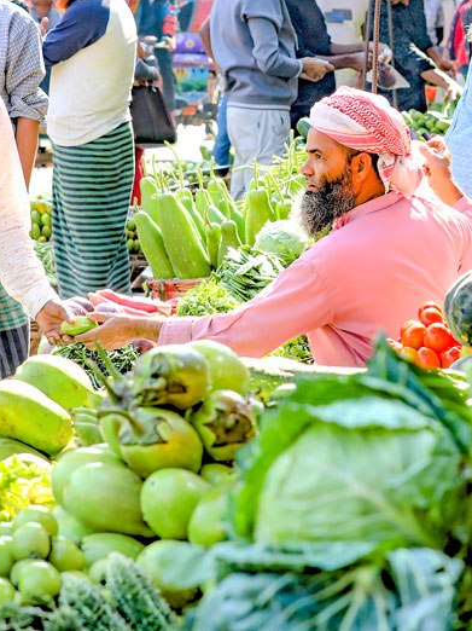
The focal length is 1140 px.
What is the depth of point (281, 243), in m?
4.75
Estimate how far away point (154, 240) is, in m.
5.40
